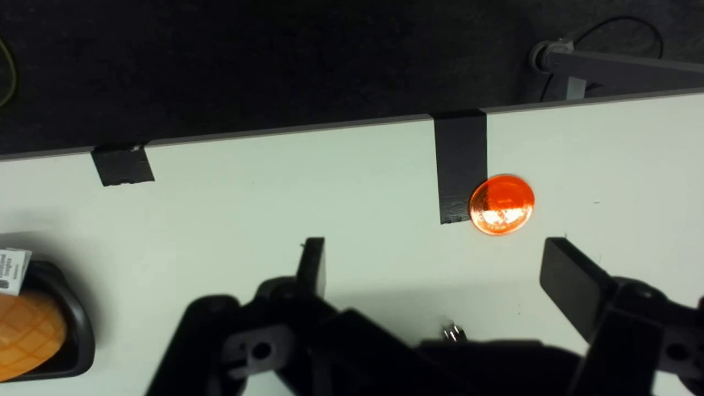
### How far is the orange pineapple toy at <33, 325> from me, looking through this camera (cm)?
38.1 cm.

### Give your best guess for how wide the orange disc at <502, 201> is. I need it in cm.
6.7 cm.

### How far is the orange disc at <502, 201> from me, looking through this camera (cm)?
41.7 cm.

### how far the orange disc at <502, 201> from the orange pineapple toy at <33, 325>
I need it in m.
0.472 m.

